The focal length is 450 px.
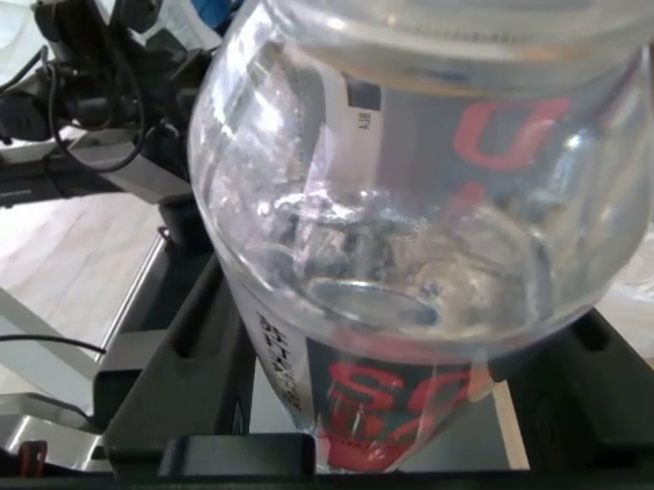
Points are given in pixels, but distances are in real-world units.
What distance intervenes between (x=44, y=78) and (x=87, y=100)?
0.049 m

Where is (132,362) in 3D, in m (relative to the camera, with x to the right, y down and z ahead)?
(-0.197, 0.120, 0.451)

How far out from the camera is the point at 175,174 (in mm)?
491

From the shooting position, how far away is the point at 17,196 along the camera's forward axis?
514mm

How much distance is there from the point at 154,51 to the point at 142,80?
0.033 meters

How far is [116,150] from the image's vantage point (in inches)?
18.66

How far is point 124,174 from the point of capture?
0.476m

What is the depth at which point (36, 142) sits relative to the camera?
48.2 centimetres

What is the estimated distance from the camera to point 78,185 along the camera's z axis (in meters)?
0.507

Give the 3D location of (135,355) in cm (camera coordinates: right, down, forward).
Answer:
(-19.8, 11.5, 45.8)

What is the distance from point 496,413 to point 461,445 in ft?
0.134

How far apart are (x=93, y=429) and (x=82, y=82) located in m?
0.350

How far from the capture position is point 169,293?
534 millimetres

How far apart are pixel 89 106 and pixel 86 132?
0.038 metres

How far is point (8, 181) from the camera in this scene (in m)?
0.507

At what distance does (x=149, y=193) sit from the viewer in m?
0.496

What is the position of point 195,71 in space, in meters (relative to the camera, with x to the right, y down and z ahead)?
(-0.128, -0.170, 0.432)
